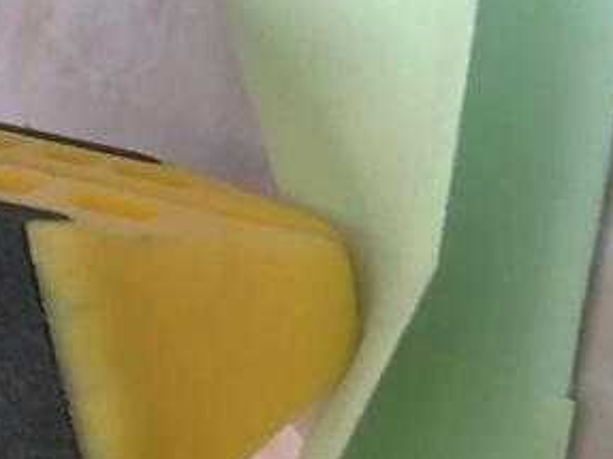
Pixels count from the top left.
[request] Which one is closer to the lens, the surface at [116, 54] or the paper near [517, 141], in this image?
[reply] the paper near [517, 141]
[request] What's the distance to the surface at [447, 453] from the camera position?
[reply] 10 centimetres
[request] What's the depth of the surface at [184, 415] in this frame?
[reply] 8 centimetres
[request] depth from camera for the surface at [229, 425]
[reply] 8 centimetres
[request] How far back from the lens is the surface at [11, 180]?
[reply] 9 centimetres
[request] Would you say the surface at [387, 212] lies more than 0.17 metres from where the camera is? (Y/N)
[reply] N
